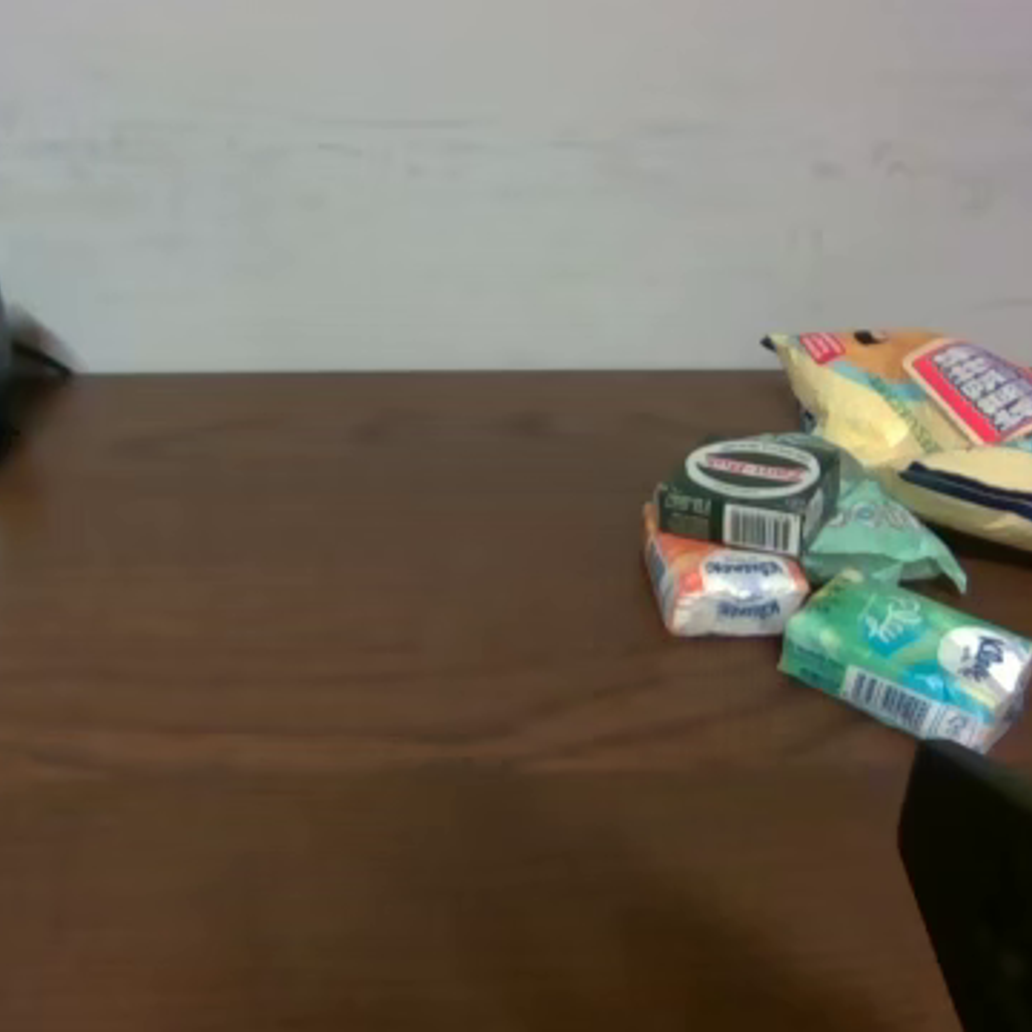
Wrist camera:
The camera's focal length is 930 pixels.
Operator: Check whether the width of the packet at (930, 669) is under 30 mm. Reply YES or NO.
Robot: NO
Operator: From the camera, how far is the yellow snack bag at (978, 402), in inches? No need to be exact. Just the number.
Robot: 18
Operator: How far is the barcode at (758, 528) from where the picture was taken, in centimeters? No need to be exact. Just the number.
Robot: 38
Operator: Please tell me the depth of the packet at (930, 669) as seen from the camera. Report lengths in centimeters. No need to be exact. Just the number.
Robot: 32
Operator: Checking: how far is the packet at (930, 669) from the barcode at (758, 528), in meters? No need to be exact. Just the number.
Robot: 0.09
